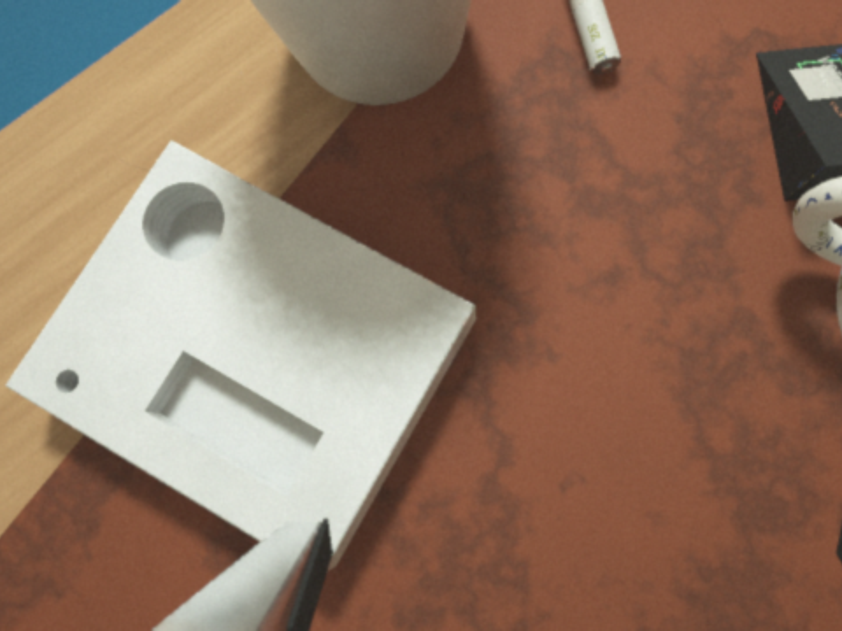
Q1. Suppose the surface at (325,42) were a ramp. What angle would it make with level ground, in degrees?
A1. ~83 degrees

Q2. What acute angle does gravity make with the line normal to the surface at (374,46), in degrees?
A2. ~83 degrees

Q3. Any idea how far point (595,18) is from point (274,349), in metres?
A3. ~0.15 m

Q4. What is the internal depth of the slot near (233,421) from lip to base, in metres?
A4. ~0.01 m

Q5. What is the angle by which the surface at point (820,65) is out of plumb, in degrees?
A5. ~62 degrees

